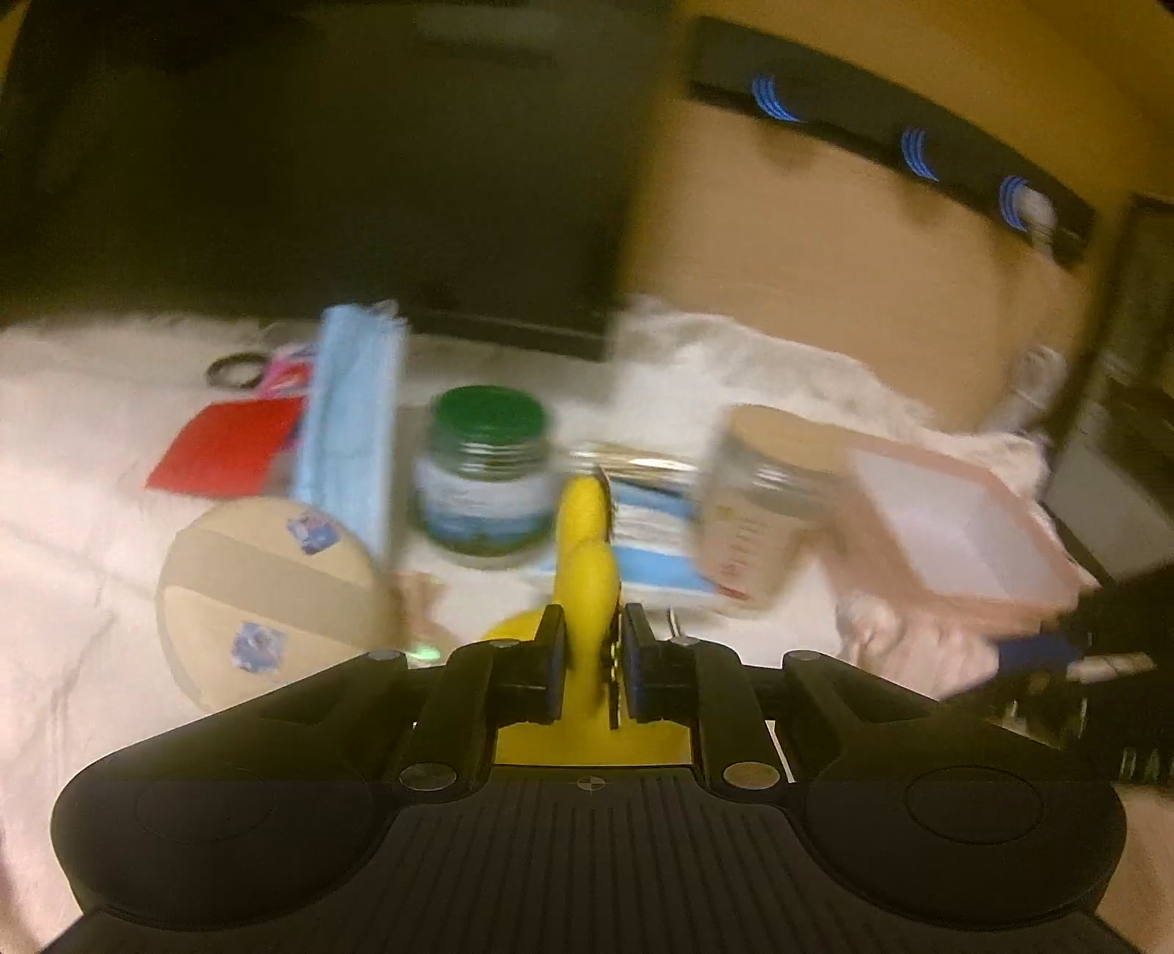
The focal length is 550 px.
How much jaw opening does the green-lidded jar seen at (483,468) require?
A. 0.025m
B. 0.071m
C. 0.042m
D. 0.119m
B
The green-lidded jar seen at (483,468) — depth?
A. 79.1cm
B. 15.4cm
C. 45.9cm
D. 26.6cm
D
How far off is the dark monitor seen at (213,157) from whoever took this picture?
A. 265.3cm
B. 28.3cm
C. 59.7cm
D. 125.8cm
B
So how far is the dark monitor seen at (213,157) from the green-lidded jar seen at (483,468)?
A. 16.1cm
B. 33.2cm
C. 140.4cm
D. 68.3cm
B
